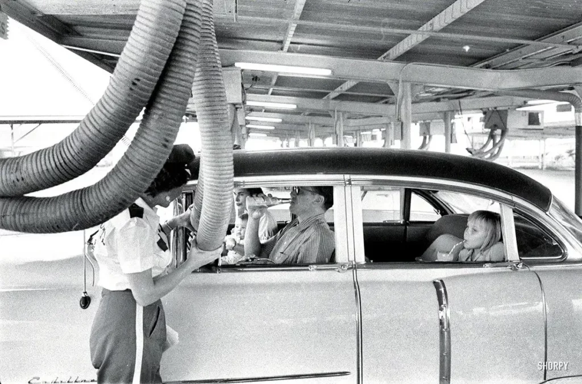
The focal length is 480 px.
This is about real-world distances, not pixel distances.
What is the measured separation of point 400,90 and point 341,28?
224 cm

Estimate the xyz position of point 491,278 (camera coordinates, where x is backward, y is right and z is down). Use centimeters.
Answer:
(-255, 105, 46)

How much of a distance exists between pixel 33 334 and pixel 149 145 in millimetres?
1473

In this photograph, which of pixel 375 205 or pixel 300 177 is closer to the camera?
pixel 300 177

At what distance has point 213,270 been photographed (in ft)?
8.07

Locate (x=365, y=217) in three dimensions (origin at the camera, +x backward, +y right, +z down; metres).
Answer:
(-7.73, 1.19, 0.41)

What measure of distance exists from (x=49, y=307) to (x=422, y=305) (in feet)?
6.01

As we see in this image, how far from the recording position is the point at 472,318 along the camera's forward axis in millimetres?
2430

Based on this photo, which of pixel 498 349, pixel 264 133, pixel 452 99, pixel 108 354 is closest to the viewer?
pixel 108 354

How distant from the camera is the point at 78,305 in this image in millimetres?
2359

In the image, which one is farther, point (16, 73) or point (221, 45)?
point (221, 45)

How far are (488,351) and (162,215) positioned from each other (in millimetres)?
4270

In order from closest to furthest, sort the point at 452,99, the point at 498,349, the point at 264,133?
the point at 498,349
the point at 452,99
the point at 264,133

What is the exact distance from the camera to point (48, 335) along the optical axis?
2.32m

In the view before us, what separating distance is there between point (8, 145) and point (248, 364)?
7635 mm

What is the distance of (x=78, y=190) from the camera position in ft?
4.85

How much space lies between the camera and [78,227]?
4.86 feet

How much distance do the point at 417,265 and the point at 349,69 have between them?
6.38m

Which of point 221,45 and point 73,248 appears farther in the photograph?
point 221,45

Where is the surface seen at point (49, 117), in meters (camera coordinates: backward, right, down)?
(-4.04, -2.02, -0.62)

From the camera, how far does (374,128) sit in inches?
861

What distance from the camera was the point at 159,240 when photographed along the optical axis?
2125mm

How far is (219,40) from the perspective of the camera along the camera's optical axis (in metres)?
7.81
